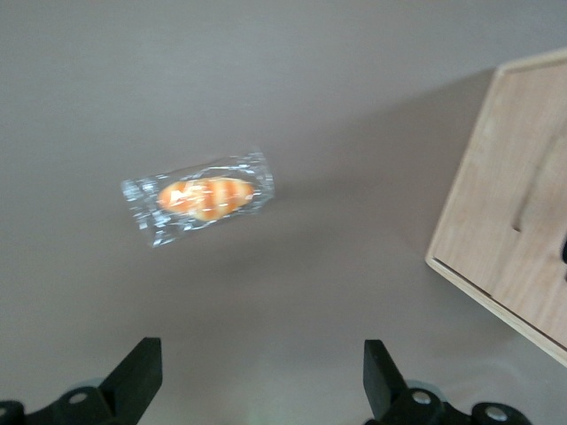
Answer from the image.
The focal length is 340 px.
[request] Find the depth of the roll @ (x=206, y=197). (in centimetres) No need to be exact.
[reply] About 45 cm.
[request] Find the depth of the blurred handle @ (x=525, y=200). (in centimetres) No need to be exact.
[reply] About 42 cm.
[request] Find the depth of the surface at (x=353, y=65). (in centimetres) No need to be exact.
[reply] About 47 cm.
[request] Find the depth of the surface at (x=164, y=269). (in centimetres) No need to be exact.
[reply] About 50 cm.
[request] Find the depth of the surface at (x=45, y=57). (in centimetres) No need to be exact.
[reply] About 41 cm.
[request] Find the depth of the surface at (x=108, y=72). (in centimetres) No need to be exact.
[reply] About 42 cm.
